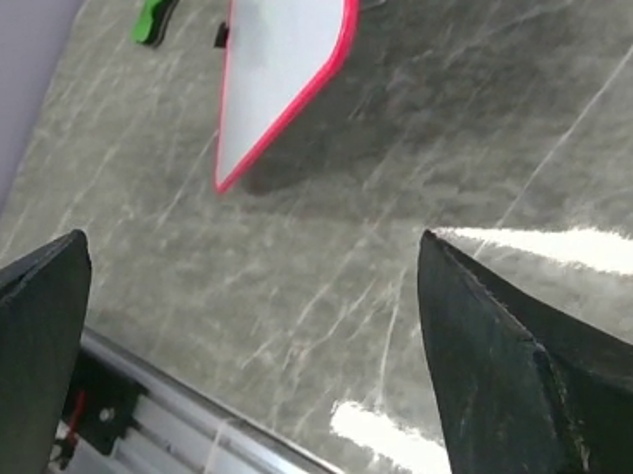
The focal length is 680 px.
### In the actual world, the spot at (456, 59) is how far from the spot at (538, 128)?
0.088 m

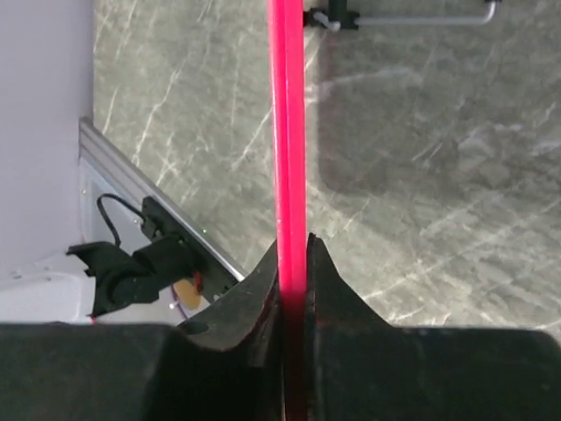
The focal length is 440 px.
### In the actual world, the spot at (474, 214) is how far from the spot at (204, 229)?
0.359 m

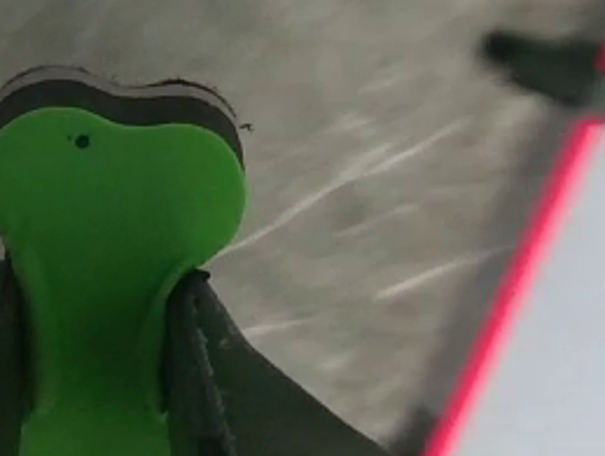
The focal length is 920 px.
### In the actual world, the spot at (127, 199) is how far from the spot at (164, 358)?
0.026 m

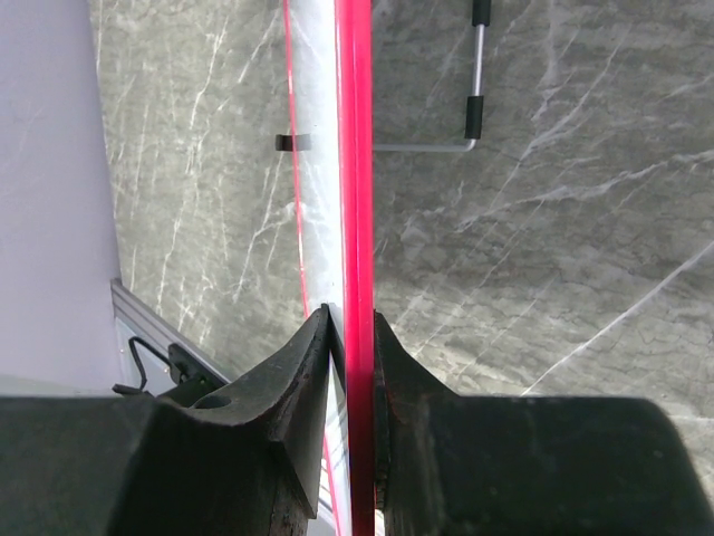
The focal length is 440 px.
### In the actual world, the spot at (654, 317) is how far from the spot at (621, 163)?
0.090 m

